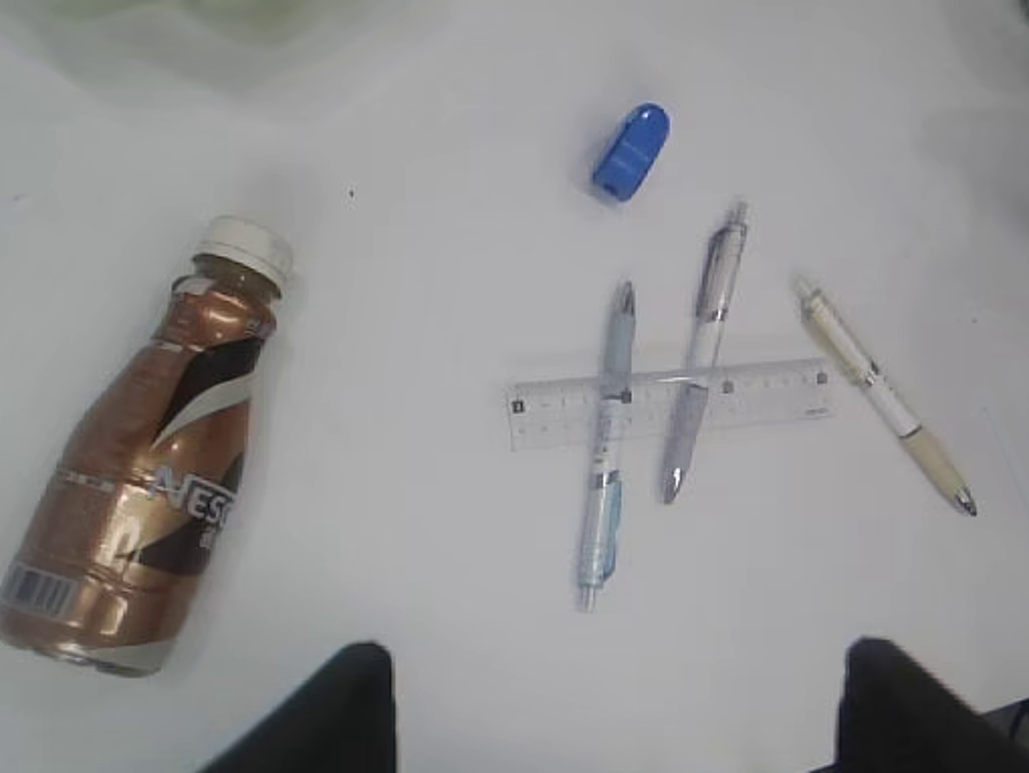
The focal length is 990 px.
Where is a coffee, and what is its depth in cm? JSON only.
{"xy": [148, 485], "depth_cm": 32.9}
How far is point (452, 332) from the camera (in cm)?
42.6
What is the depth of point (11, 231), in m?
0.376
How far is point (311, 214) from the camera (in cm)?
41.2
